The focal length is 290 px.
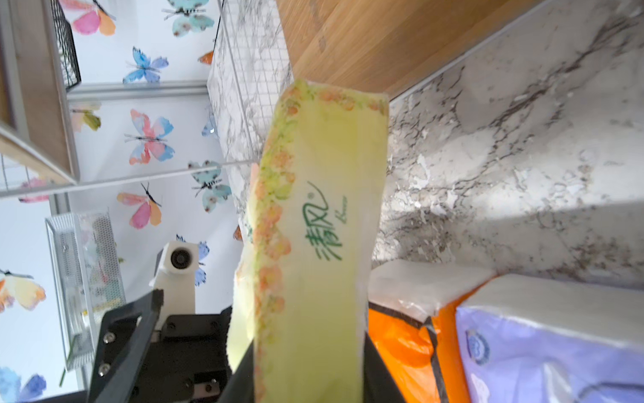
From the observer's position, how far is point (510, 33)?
15.9 cm

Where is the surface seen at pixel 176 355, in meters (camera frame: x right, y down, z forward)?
(-0.115, 0.112, 0.221)

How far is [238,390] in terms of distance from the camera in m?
0.07

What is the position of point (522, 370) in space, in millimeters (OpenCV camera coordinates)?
(84, 66, 130)

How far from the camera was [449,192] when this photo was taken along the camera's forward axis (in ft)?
0.69

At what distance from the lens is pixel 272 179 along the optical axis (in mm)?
77

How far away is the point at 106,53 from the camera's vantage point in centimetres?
60.2

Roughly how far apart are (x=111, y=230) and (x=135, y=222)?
0.561 feet

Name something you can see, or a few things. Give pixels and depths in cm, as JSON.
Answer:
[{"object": "pack", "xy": [316, 244], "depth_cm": 7.4}]

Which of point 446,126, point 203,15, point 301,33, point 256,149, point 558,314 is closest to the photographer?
point 558,314

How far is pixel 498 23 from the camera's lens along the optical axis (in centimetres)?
15.6

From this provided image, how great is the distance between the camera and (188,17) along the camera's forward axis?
582 millimetres

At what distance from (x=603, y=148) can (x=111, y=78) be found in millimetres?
898

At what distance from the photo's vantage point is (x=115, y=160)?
2.337ft

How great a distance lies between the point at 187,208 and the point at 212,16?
462mm

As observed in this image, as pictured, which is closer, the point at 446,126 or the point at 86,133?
the point at 446,126

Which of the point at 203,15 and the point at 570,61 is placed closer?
the point at 570,61

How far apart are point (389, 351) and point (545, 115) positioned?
0.15 m
